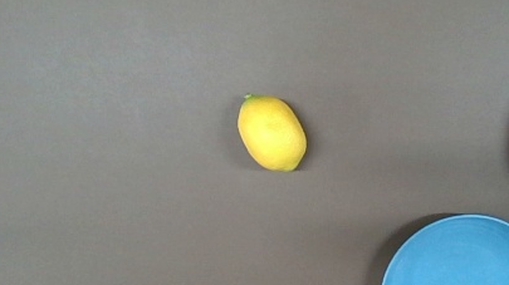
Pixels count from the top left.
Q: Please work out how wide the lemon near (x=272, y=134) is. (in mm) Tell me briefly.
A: From the image, the width of the lemon near (x=272, y=134) is estimated at 68 mm.
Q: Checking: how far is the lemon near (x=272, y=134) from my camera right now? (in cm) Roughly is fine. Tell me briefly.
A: The range from the camera to the lemon near (x=272, y=134) is 50 cm.
